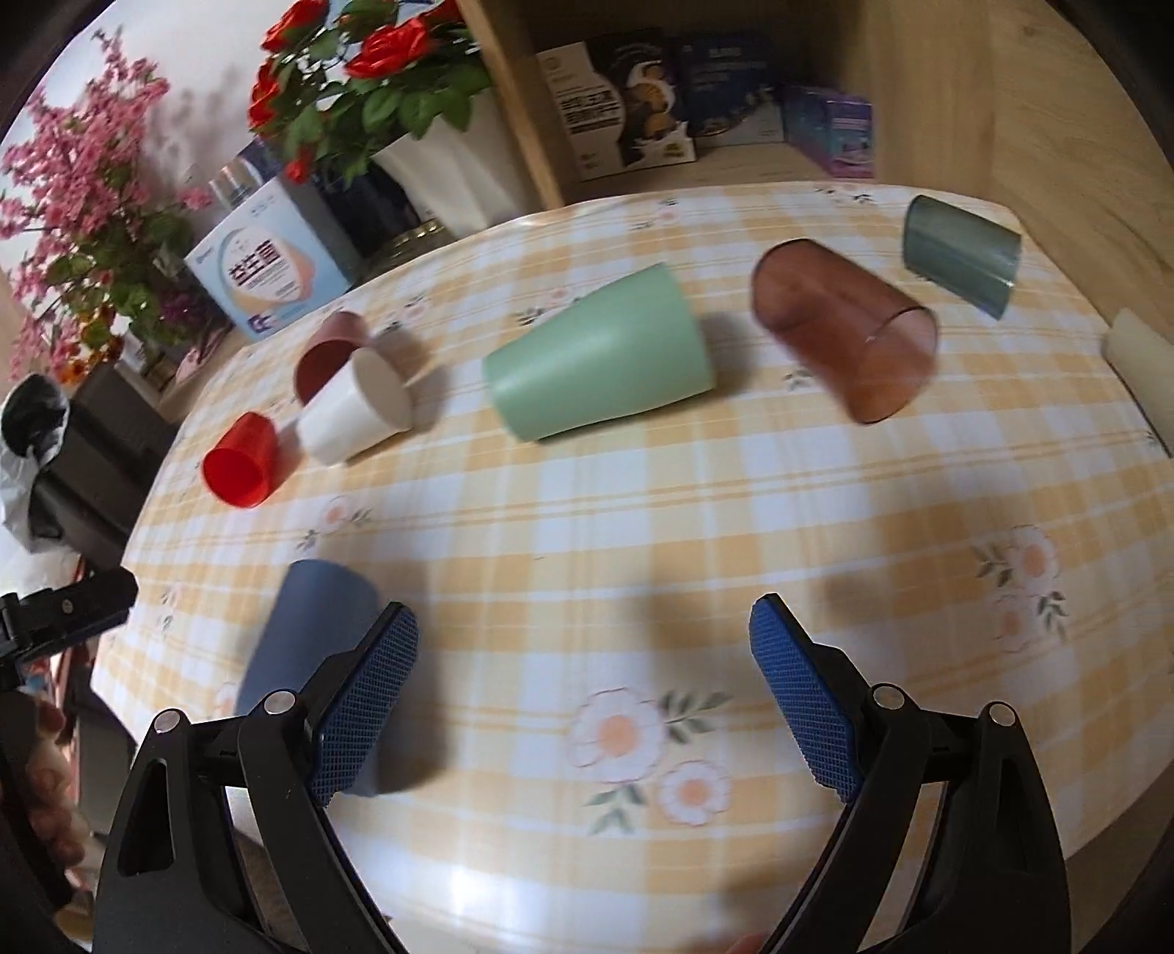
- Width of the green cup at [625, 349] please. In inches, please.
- 2.4 in
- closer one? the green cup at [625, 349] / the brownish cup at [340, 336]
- The green cup
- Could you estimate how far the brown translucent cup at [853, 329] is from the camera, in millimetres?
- 162 mm
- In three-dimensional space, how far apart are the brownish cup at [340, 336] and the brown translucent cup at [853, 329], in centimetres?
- 32.2 cm
